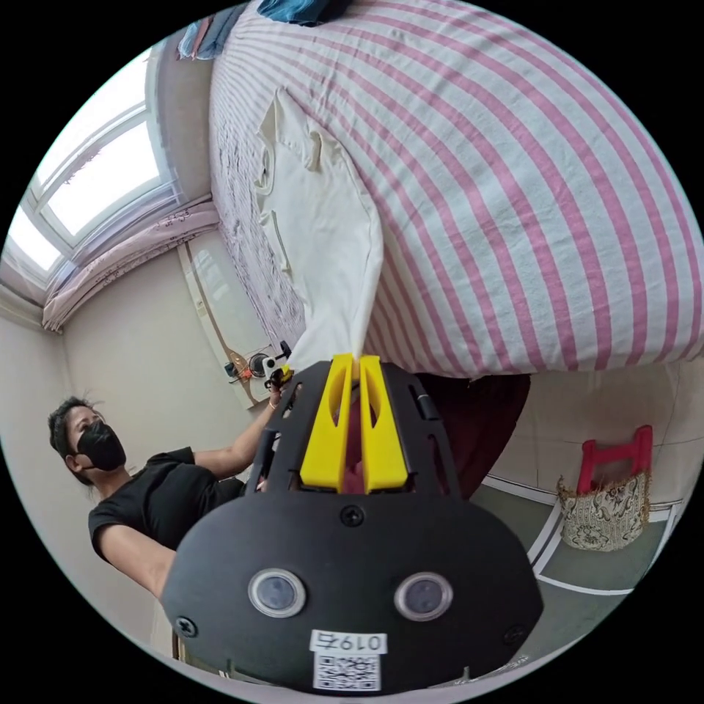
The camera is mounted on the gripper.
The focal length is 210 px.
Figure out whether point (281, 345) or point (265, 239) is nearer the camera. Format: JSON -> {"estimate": "point (265, 239)"}
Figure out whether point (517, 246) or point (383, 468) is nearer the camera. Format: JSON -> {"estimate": "point (383, 468)"}
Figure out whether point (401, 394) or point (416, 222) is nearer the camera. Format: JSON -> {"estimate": "point (401, 394)"}
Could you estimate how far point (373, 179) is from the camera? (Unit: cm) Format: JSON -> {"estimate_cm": 19.1}
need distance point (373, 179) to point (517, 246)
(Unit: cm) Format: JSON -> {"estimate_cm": 18.1}
